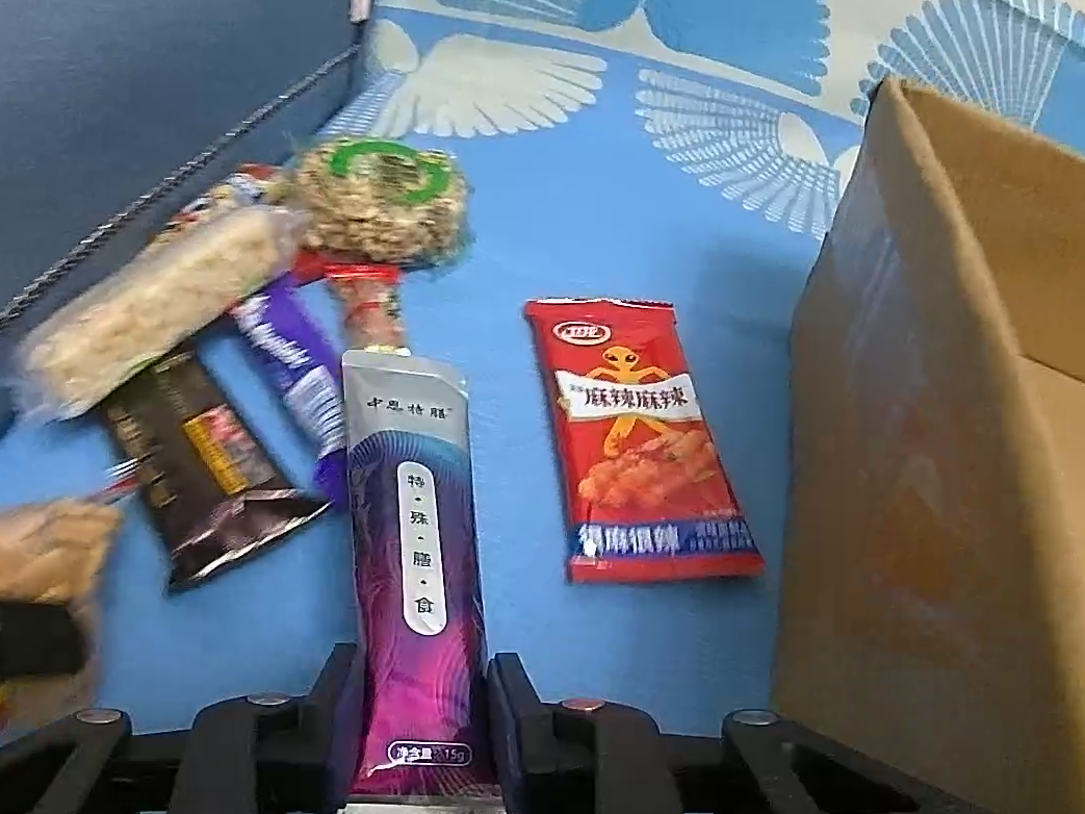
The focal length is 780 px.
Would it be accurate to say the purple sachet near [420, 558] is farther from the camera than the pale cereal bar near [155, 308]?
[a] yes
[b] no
[b] no

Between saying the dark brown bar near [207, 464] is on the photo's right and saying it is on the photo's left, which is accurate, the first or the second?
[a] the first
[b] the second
[b] the second

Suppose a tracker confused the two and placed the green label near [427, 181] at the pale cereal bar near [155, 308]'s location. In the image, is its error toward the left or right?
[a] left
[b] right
[a] left

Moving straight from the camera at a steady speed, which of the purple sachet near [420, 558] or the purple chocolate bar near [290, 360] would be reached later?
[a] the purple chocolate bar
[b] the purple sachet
[a] the purple chocolate bar

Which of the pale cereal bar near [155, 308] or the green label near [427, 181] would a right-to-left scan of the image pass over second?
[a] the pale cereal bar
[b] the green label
[a] the pale cereal bar

